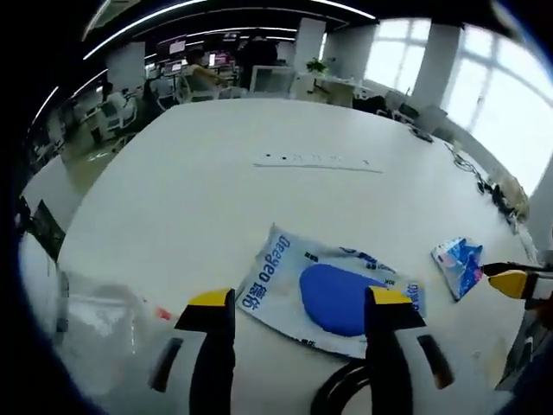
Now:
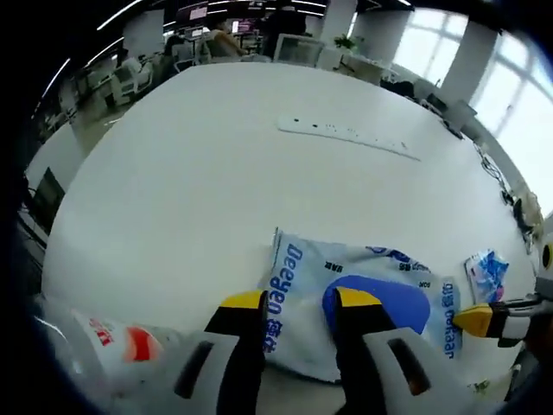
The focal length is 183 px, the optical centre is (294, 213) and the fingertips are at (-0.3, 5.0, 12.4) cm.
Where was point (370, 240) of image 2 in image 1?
[341, 244]
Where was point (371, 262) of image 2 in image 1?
[343, 259]
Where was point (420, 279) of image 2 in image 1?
[385, 277]
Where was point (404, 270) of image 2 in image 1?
[371, 268]
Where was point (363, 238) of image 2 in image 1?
[336, 241]
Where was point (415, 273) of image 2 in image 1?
[380, 271]
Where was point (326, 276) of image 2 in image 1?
[304, 262]
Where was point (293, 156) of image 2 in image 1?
[269, 185]
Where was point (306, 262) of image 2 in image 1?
[291, 249]
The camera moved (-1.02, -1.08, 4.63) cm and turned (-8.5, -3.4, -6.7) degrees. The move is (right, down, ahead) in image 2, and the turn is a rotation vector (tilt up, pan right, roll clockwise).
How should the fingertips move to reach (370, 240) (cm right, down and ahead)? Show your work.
Same point in image 1: (341, 244)
Lens distortion: too large to triangulate
Estimated depth ≈ 18.2 cm
Right of the camera ≈ 8.1 cm
Down from the camera ≈ 2.9 cm
Offset = (right, down, depth) − fingertips = (8.1, 2.9, 18.2) − (-0.3, 5.0, 12.4) = (8.4, -2.1, 5.8) cm
If I closed now, would that point be between the fingertips? no
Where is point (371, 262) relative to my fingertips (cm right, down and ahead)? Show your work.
Same point in image 1: (343, 259)
Lens distortion: too large to triangulate
Estimated depth ≈ 15.7 cm
Right of the camera ≈ 7.2 cm
Down from the camera ≈ 4.6 cm
Offset = (right, down, depth) − fingertips = (7.2, 4.6, 15.7) − (-0.3, 5.0, 12.4) = (7.5, -0.4, 3.3) cm
If I closed now, would that point be between the fingertips? no
